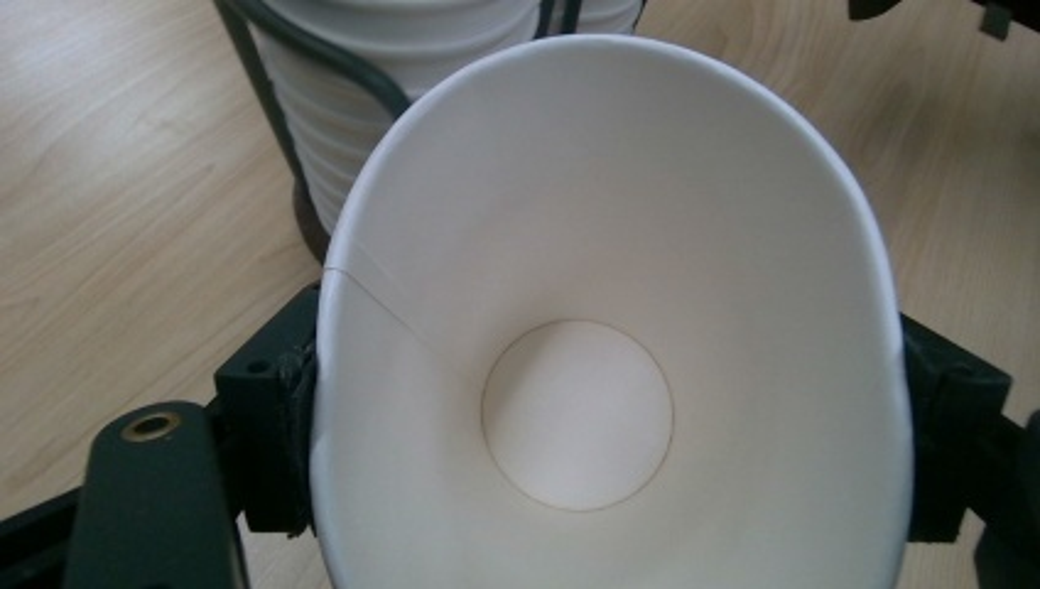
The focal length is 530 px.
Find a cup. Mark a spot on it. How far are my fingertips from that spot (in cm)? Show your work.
Where the fingertips would meet: pixel (567, 304), depth ≈ 11.2 cm
Cup: pixel (611, 317), depth ≈ 14.7 cm
Forward = object depth - fingertip depth = 14.7 - 11.2 = 3.5 cm
Right of the fingertips ≈ 1.5 cm
Down from the fingertips ≈ 0.4 cm
Straight-line distance = √(forward² + right² + down²) = √(3.5² + 1.5² + 0.4²) = 3.8 cm
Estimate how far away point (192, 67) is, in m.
0.29
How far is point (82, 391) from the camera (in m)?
0.20
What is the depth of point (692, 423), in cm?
12.1
